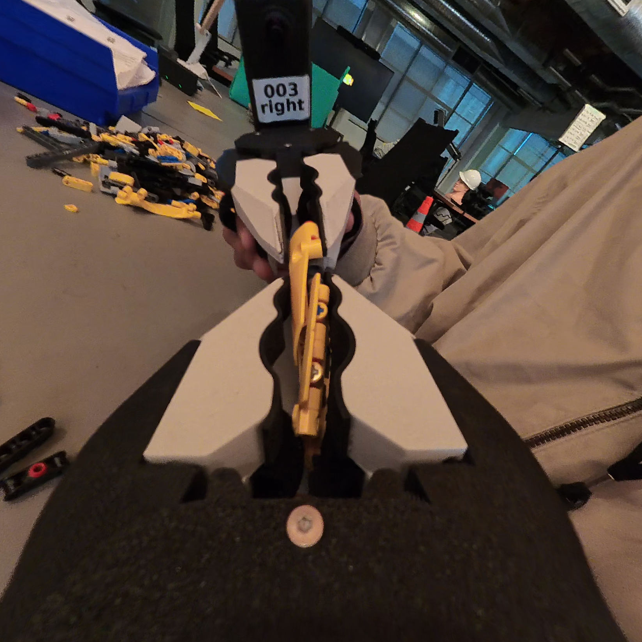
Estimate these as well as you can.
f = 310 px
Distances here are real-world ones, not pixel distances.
The distance separating pixel (454, 491) and pixel (560, 398) is roughly 23.0 cm.
Seen from the camera, the grey bench near (39, 298) lies at a depth of 19.9 cm.
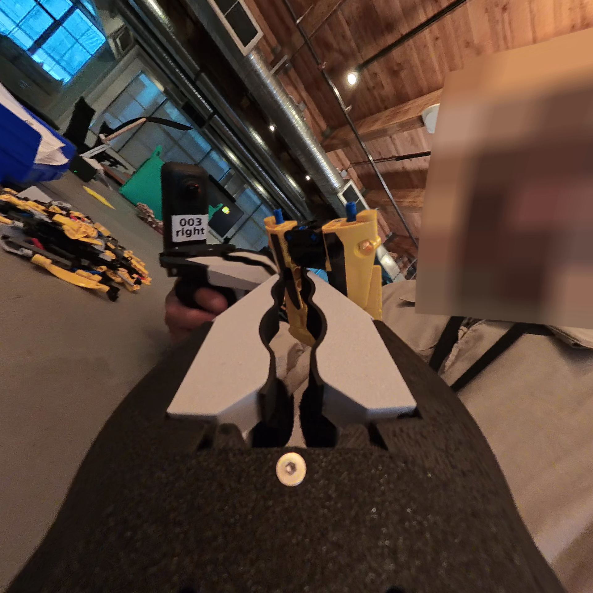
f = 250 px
The distance separating the blue bin near (19, 144) and the grey table near (64, 353) is roughly 36.4 cm.
Seen from the camera, the blue bin near (19, 144) lies at a depth of 35.4 cm.
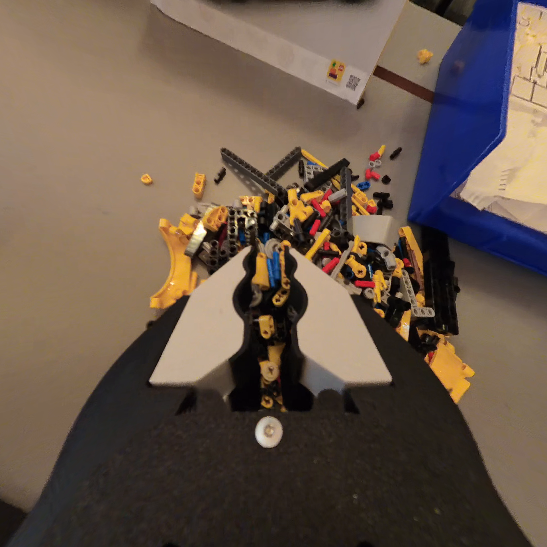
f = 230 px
The distance separating the blue bin near (461, 148) and the printed white box near (296, 44) is roughly 20.5 cm.
Seen from the camera, the blue bin near (461, 148) lies at a depth of 17.7 cm.
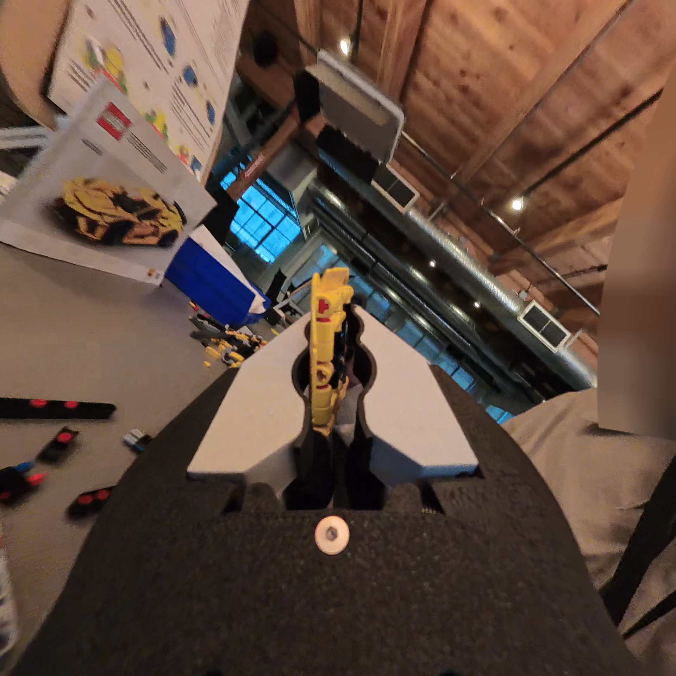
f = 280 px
The distance separating pixel (142, 133) and pixel (469, 224) is roughly 461.5 cm.
Seen from the camera, pixel (417, 38) lies at a depth of 266.5 cm.
